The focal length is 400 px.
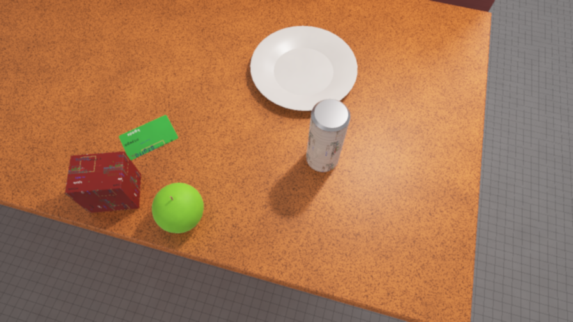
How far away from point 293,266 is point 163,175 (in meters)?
0.25

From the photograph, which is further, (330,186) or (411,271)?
(330,186)

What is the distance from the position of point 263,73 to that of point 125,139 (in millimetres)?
263

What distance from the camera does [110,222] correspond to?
61.0 centimetres

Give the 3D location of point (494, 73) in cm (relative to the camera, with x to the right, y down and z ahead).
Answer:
(90.0, -37.7, 174.8)

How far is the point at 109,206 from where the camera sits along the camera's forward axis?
0.60m

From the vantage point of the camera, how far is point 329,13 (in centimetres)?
80.7

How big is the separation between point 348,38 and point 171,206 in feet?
1.53

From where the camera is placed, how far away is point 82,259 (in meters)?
1.38

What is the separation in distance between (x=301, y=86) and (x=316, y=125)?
203mm

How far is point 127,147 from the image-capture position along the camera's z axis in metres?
0.67

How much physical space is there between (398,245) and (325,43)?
0.39m

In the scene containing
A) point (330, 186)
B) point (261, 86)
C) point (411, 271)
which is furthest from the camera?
point (261, 86)

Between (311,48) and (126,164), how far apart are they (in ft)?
1.29

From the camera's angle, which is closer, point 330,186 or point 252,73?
point 330,186

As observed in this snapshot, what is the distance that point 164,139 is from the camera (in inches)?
26.52

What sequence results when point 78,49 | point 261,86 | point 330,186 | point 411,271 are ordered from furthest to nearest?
point 78,49 → point 261,86 → point 330,186 → point 411,271

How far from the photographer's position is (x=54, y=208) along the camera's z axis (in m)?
0.62

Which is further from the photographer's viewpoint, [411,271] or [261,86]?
[261,86]

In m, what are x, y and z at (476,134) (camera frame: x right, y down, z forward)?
(0.322, -0.045, 0.685)

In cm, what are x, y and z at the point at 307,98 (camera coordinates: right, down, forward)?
(3.6, -10.9, 70.4)

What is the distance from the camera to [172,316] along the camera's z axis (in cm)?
129.7

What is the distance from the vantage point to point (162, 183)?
639 millimetres
